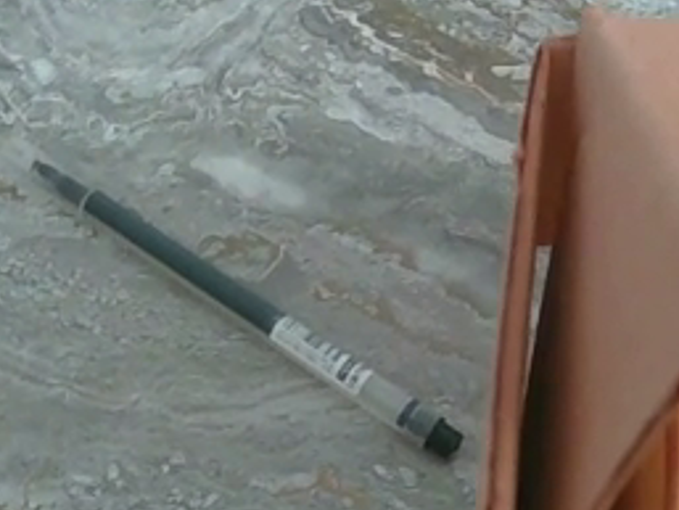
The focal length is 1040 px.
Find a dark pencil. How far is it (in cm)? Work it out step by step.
Pixel: (331, 363)
Edges: (35, 167), (457, 448)
Apparent span = sqrt((457 - 35)**2 + (448 - 167)**2) = 507 px
Actual span ~ 13.2 cm
Distance from the camera = focal length * actual span / apparent span = 1040 * 13.2 / 507 = 27.1 cm
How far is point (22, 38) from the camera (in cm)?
30.3
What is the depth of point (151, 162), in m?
0.28
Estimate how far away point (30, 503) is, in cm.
22.1
